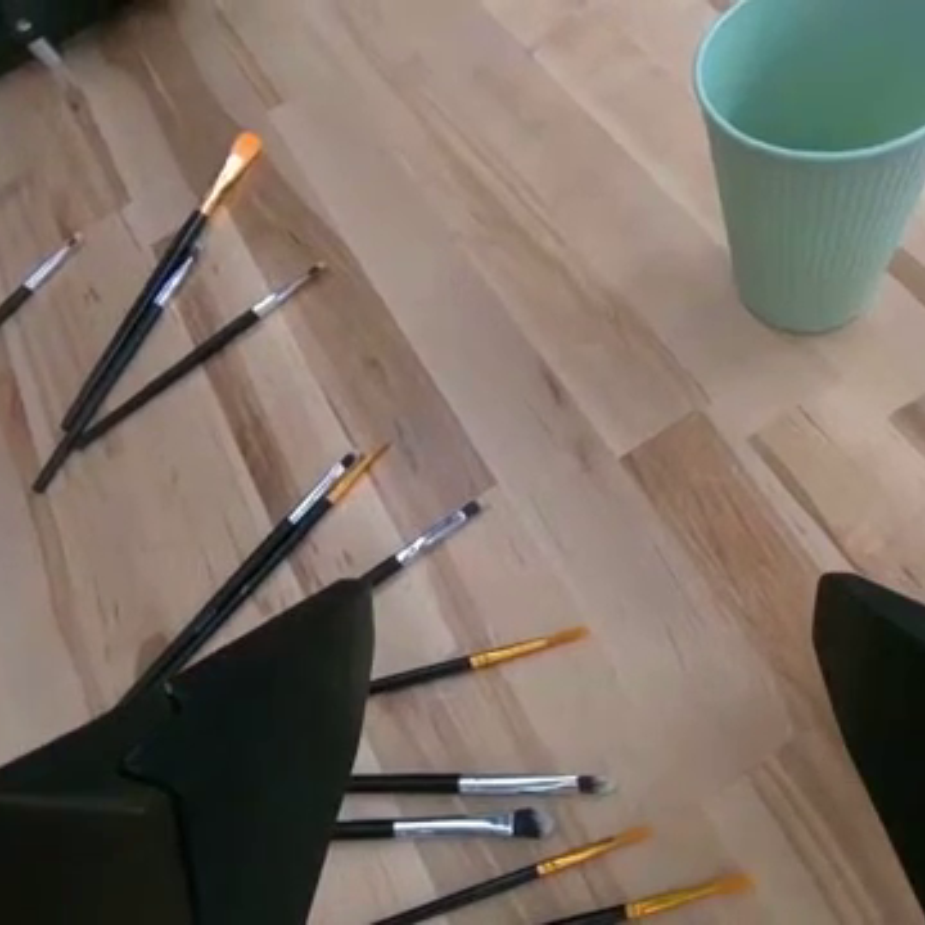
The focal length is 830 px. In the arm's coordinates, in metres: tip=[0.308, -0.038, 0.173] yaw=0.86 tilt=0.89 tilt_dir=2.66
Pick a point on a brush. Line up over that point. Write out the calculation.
Brush: pixel (55, 260)
Spot straight below the gripper: (717, 784)
Gap right in the picture ≈ -0.319 m
Gap up in the picture ≈ 0.268 m
Picture right, in the arm's axes = (cos(yaw), sin(yaw)) = (cos(0.86), sin(0.86)) = (0.652, 0.758)
Picture up, in the arm's axes = (-sin(yaw), cos(yaw)) = (-0.758, 0.652)
Move = gap right × picture right + gap up × picture up = -0.319 × (0.652, 0.758) + 0.268 × (-0.758, 0.652) = (-0.411, -0.067) m
Goal = tip + move = (0.308, -0.038) + (-0.411, -0.067) = (-0.103, -0.105) m
Distance to move = √((-0.411)² + (-0.067)²) = 0.416 m
Lined up before moving (within 0.02 m)? 0.416 ≥ 0.02, so no
